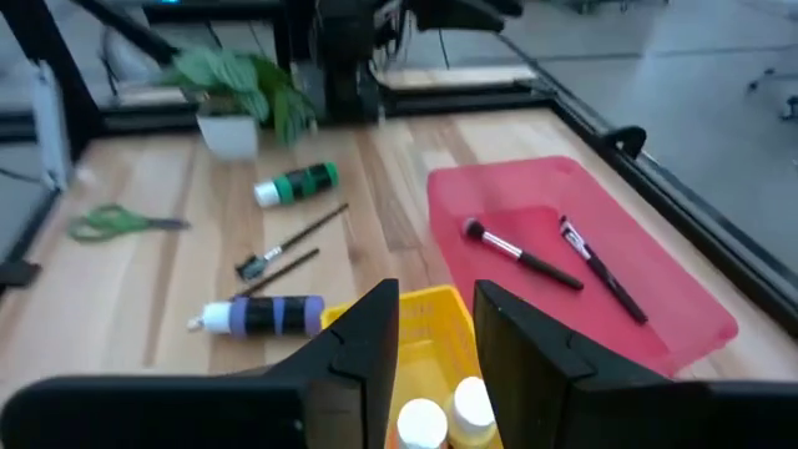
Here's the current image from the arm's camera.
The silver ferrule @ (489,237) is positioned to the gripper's right.
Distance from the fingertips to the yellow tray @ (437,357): 26 cm.
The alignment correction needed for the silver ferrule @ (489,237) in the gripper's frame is 9 cm to the right and 12 cm down.
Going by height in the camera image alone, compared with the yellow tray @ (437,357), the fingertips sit higher.
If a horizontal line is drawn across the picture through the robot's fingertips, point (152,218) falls above it.
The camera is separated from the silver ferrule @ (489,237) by 45 cm.
